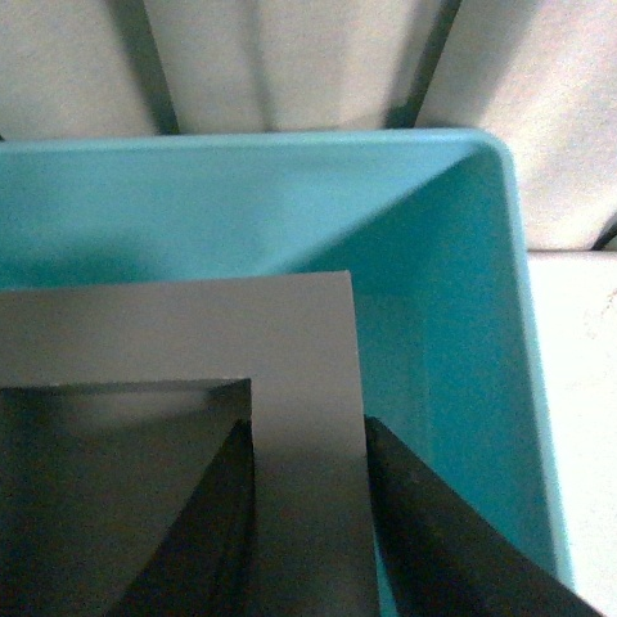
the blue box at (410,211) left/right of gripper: right
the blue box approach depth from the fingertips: 104 millimeters
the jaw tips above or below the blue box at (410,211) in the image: below
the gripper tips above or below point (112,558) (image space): above
